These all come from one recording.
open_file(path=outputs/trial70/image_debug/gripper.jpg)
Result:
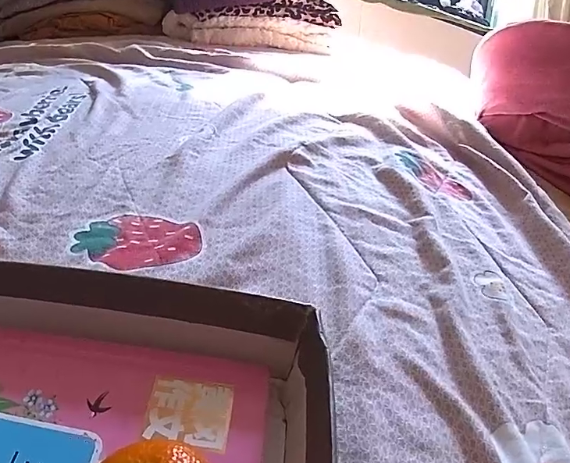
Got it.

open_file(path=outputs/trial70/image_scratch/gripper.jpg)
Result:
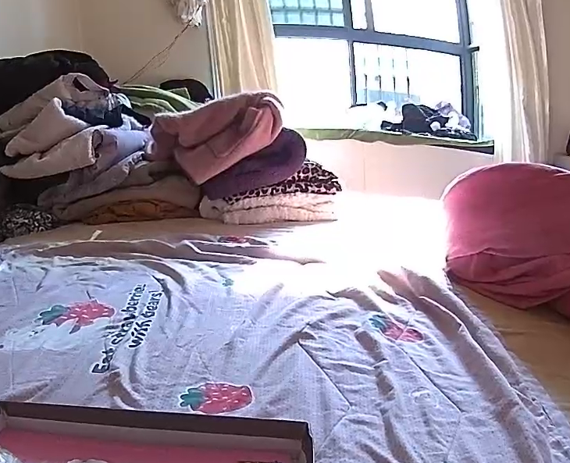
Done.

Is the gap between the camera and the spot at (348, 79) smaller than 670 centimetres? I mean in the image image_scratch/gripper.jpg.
Yes.
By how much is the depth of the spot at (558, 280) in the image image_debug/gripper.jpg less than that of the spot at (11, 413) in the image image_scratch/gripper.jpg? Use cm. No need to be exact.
6 centimetres.
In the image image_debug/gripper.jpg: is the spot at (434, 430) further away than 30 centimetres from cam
No.
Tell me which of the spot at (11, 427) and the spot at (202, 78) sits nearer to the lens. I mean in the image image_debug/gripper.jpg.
The spot at (11, 427).
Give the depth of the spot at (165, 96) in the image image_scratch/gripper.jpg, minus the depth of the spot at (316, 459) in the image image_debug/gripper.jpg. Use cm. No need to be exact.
178 centimetres.
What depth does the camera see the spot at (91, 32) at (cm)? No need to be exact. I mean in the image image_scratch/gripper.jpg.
259 centimetres.
